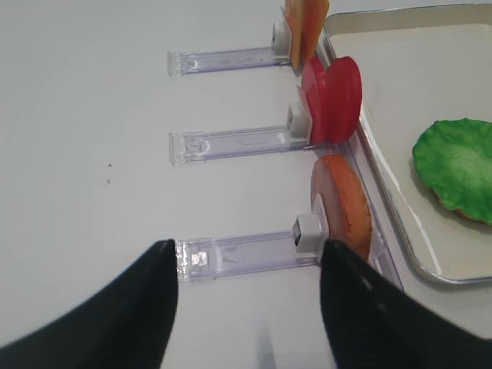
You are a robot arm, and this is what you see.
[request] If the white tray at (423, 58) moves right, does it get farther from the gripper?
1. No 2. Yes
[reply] 2
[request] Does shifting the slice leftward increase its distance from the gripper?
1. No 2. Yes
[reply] 1
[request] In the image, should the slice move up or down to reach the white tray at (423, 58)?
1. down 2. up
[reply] 2
